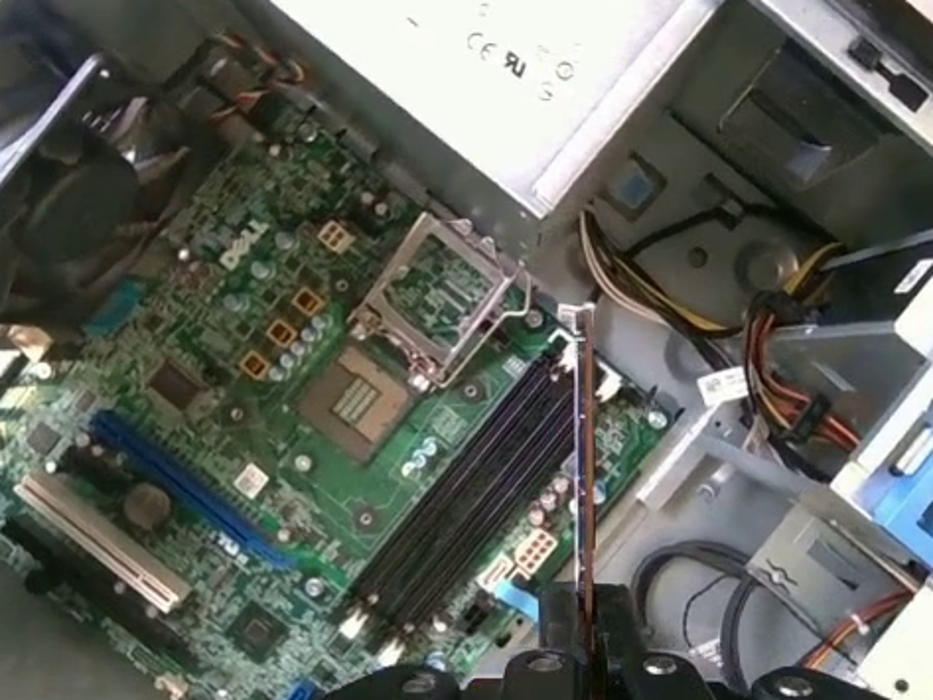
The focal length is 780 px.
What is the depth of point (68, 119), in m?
0.213
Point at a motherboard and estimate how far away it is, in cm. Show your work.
Pixel: (287, 476)
Opposite edges: (136, 665), (486, 243)
Apparent size = sqrt((486 - 136)^2 + (665 - 243)^2) = 548 px
True size: about 24.8 cm
Depth = focal length * true size / apparent size = 780 * 24.8 / 548 = 35.3 cm
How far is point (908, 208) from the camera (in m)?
0.251
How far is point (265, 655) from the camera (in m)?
0.352
